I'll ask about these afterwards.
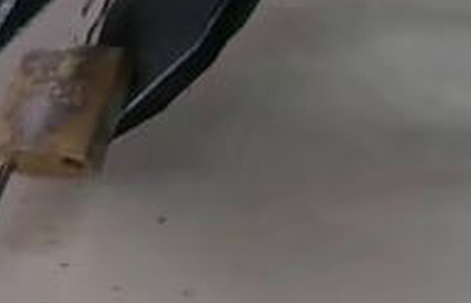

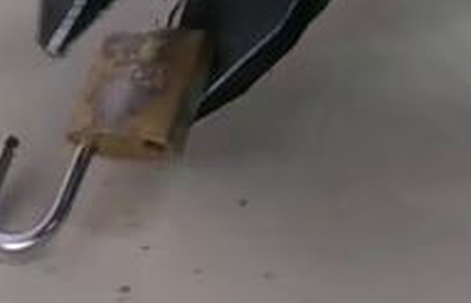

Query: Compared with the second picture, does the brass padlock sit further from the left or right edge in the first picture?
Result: Right
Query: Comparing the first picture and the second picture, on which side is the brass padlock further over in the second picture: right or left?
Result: Right
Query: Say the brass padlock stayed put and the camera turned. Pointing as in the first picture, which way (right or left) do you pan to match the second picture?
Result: Left
